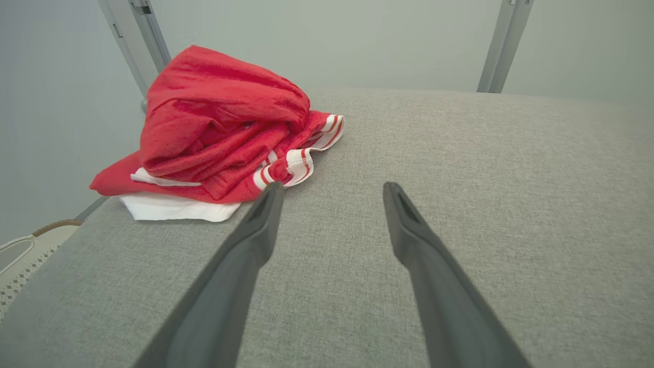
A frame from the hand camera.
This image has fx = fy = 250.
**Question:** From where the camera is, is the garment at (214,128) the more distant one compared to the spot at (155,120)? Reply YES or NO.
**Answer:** YES.

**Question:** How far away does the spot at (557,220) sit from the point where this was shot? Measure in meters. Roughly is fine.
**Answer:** 0.18 m.

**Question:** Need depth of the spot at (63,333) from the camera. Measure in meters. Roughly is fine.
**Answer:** 0.15 m.

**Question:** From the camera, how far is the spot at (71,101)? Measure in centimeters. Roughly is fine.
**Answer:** 52 cm.

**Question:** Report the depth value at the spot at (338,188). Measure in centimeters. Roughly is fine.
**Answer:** 22 cm.

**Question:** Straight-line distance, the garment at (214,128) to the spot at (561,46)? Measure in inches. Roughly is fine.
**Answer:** 32 in.

